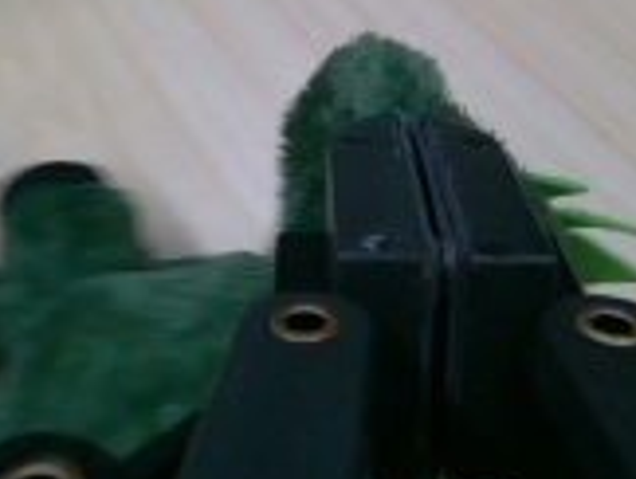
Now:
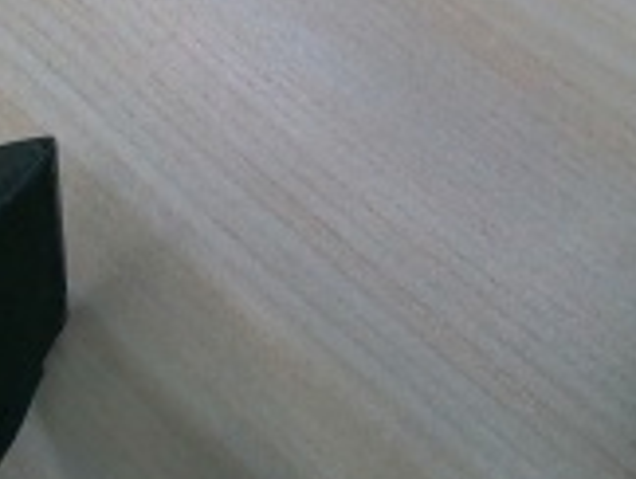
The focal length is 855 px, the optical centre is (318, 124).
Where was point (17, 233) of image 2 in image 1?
on the gripper
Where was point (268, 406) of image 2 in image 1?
out of view
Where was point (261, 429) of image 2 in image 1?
out of view
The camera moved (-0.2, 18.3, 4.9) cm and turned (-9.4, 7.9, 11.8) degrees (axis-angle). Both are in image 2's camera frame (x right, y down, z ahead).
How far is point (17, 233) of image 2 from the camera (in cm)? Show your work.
Match in image 1: it moves with the camera, so can't triangulate
Depth by eye ~ 7.9 cm
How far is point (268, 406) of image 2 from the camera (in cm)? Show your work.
Match in image 1: out of view, so can't triangulate
Depth by eye ~ 9.9 cm
